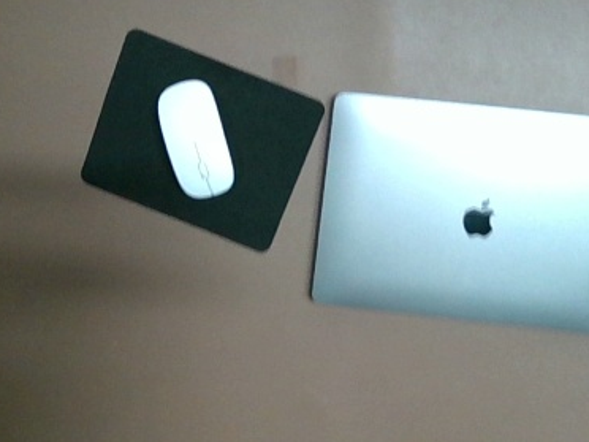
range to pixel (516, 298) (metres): 0.623
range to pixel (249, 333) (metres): 0.640
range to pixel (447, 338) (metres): 0.638
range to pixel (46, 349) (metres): 0.646
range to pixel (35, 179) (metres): 0.615
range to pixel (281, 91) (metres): 0.597
